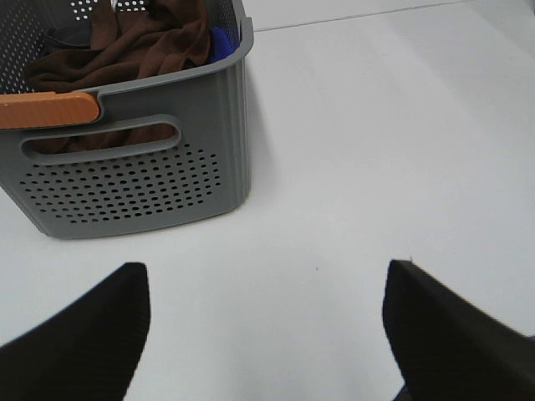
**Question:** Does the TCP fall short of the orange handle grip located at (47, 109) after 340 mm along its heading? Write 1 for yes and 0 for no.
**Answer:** 0

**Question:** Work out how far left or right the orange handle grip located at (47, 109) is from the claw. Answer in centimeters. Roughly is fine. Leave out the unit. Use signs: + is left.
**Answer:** 15

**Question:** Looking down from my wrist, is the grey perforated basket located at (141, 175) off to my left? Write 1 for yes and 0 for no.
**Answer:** 1

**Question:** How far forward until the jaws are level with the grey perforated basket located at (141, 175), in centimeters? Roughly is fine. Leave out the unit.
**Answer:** 24

